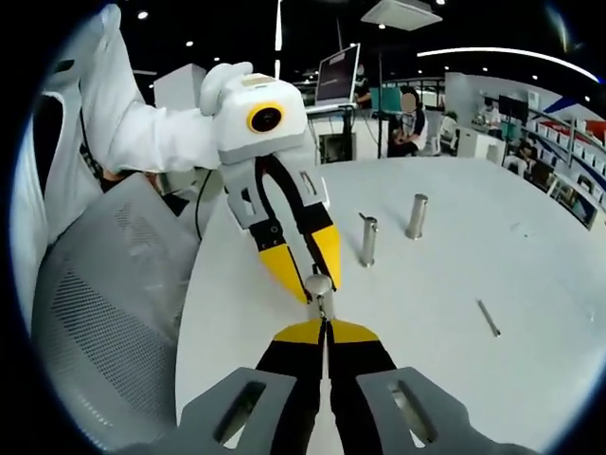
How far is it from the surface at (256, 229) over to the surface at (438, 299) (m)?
0.20
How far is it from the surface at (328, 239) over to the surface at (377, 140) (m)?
2.13
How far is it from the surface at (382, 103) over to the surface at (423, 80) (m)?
4.01
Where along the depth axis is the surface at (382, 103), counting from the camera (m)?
1.51
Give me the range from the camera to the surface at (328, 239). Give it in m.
0.15
